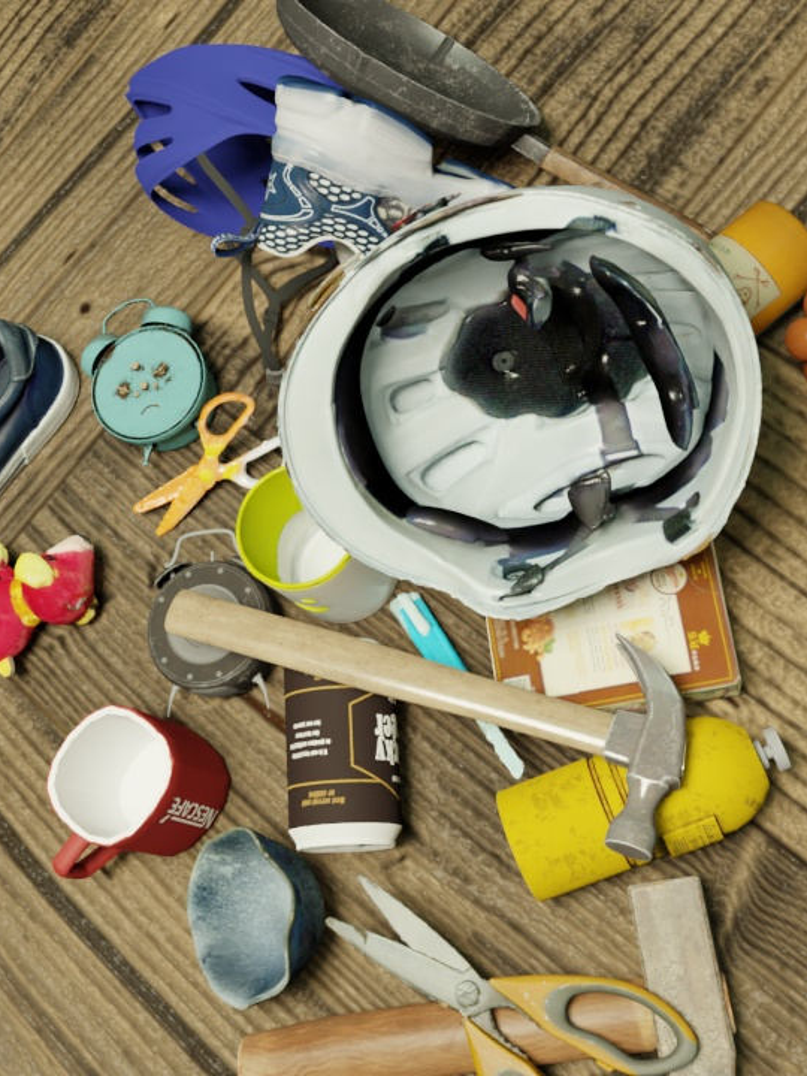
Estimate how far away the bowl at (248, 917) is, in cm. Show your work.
Edges: (244, 827), (244, 1008)
Actual size parallel to the image plane ≈ 11.4 cm
Size in the image = 1008 - 827 = 181 px
Focal length ≈ 1370 px
Distance = focal length × actual size / size in the image = 1370 × 11.4 / 181 = 86.3 cm
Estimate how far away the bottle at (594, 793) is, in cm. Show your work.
Edges: (512, 852), (784, 750)
Actual size parallel to the image plane ≈ 17.1 cm
Size in the image = √((784 - 512)² + (852 - 750)²) = 290 px
Distance = focal length × actual size / size in the image = 1370 × 17.1 / 290 = 80.8 cm
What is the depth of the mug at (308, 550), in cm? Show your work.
Edges: (245, 494), (366, 618)
Actual size parallel to the image plane ≈ 11.3 cm
Size in the image = √((366 - 245)² + (618 - 494)²) = 173 px
Distance = focal length × actual size / size in the image = 1370 × 11.3 / 173 = 89.5 cm
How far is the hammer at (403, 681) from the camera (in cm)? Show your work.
Edges: (170, 595), (655, 831)
Actual size parallel to the image plane ≈ 32.4 cm
Size in the image = √((655 - 170)² + (831 - 595)²) = 539 px
Distance = focal length × actual size / size in the image = 1370 × 32.4 / 539 = 82.4 cm
